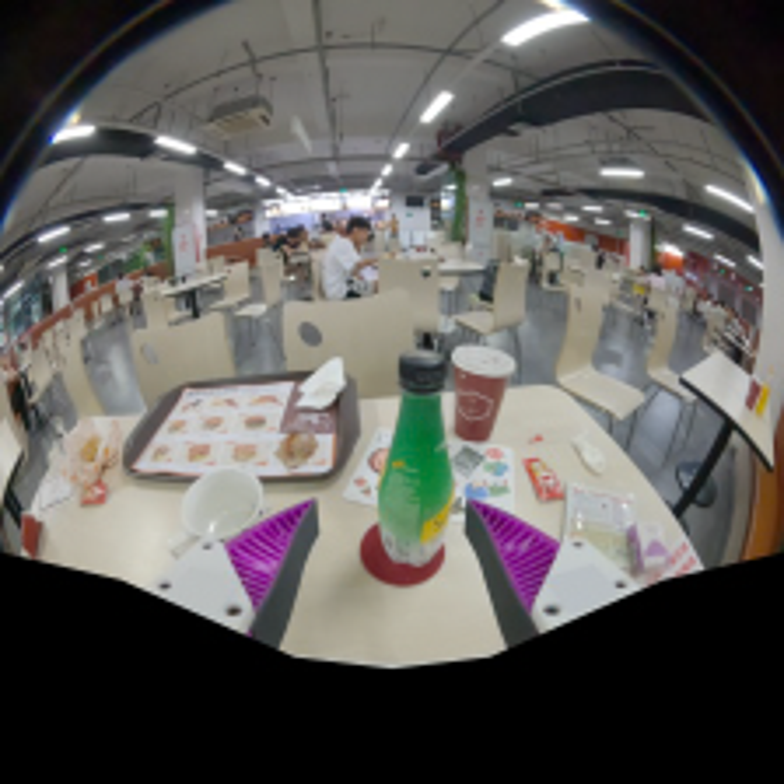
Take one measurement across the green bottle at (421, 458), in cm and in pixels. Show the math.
True size ≈ 3.5 cm
Edges: (390, 458), (446, 458)
Apparent size = 446 − 390 = 56 px
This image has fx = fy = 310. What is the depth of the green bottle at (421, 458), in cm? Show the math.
Depth = focal length × true size / apparent size = 310 × 3.5 / 56 = 19.4 cm
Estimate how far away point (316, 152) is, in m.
4.84
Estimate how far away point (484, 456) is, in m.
0.41
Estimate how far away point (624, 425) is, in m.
1.70
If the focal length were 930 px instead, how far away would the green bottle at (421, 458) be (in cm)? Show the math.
Depth = focal length × true size / apparent size = 930 × 3.5 / 56 = 58.1 cm
